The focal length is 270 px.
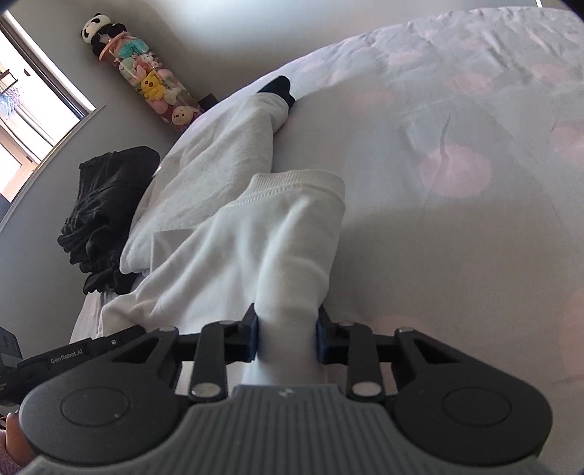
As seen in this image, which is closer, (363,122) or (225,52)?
(363,122)

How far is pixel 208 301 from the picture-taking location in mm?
185

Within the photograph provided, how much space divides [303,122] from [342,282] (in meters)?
0.29

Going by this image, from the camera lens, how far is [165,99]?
1.54 meters

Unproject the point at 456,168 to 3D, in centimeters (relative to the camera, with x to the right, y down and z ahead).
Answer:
(15.6, -7.1, 20.9)

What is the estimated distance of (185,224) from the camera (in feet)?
0.95

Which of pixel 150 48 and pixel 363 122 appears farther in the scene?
pixel 150 48

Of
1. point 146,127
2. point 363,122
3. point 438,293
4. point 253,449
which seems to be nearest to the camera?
point 253,449

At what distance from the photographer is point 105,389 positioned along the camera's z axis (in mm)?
48

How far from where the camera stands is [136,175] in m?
0.46

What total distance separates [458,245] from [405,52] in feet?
1.52

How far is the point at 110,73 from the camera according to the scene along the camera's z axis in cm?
130.3

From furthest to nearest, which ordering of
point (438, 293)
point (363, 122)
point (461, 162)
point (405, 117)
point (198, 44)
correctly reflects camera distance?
1. point (198, 44)
2. point (363, 122)
3. point (405, 117)
4. point (461, 162)
5. point (438, 293)

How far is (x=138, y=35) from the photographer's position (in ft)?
4.18

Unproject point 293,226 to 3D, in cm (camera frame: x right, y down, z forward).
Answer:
(0.3, -1.0, 14.4)

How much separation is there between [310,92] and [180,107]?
5.012 feet

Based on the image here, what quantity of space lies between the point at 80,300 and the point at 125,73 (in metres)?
1.45

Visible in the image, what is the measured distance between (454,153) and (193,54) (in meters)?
1.88

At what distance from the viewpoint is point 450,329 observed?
0.484ft

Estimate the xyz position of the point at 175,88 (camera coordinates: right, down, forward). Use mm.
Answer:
(-758, -1069, 1534)

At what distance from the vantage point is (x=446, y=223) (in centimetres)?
18.9

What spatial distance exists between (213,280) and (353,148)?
0.22 metres

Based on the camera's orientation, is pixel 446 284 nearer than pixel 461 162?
Yes
